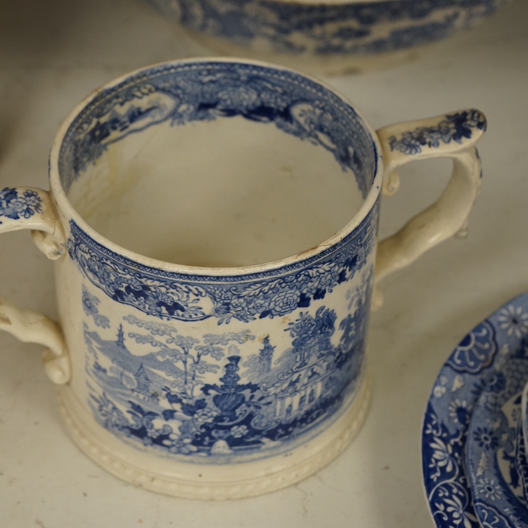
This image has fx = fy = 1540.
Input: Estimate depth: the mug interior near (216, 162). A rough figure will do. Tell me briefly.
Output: About 647 millimetres from the camera.
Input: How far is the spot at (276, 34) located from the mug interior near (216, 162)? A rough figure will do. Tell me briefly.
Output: That's roughly 106 millimetres.
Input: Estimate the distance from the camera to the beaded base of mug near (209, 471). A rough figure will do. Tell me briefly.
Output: 592 millimetres.
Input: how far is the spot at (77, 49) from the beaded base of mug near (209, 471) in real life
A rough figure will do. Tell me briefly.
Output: Around 298 millimetres, point to point.
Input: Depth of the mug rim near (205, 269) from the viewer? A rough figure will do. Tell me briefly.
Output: Roughly 520 millimetres from the viewpoint.
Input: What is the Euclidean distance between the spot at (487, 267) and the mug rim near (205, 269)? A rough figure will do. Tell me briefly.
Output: About 217 millimetres apart.
